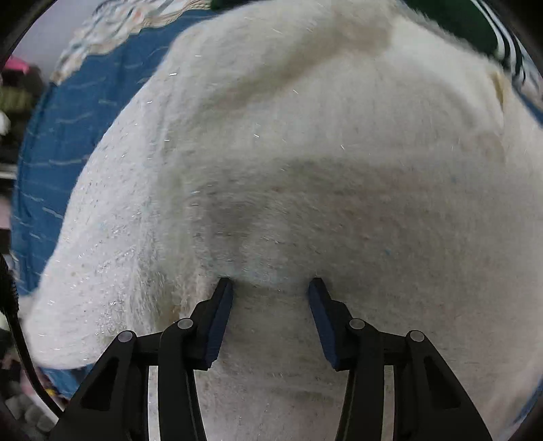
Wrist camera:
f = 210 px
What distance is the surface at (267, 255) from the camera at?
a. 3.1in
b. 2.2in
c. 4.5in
c
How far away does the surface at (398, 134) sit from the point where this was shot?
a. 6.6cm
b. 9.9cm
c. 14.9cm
b
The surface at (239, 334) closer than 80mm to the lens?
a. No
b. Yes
a
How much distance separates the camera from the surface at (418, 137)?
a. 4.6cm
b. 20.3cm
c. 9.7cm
c
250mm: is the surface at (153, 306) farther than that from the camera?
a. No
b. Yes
a
